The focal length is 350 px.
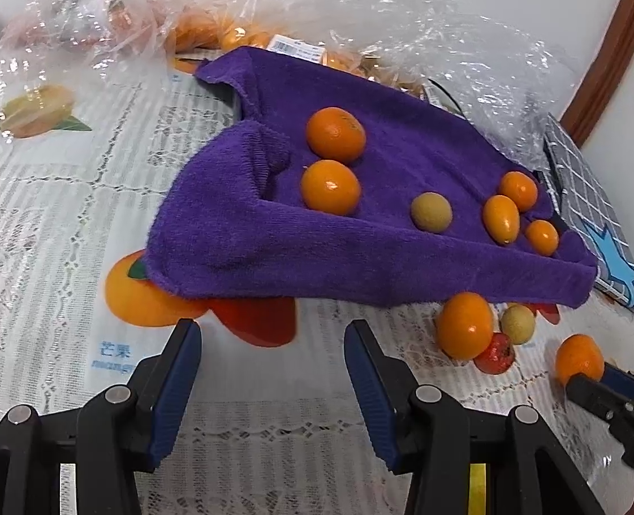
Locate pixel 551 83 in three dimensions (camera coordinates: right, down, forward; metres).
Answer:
(0.303, -0.206, 0.321)

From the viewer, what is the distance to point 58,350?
3.85 inches

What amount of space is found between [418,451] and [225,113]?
0.245 metres

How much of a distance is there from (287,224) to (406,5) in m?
0.394

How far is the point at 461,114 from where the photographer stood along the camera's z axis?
1.153ft

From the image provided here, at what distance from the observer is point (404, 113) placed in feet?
1.059

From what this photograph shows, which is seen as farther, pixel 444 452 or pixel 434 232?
pixel 434 232

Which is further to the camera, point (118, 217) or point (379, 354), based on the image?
point (118, 217)

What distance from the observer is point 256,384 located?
4.91 inches

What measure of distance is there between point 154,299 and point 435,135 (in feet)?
1.059

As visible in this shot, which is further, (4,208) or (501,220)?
(501,220)

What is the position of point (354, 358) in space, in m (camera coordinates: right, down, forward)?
(0.013, 0.033, 0.109)

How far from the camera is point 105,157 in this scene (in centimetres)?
16.4

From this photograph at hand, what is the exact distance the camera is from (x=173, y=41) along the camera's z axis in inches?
10.42

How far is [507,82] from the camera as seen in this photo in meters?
0.355

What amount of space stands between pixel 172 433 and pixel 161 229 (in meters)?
0.086

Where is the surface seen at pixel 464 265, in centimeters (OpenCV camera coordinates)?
(8.2, 0.5, 18.0)

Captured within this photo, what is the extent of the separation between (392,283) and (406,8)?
0.380m

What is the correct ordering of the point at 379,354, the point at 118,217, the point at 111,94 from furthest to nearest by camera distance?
1. the point at 111,94
2. the point at 118,217
3. the point at 379,354

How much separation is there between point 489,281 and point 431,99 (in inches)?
10.11

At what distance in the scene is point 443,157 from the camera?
1.012 feet

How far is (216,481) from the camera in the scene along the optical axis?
0.096m

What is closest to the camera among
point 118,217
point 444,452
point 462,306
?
point 444,452
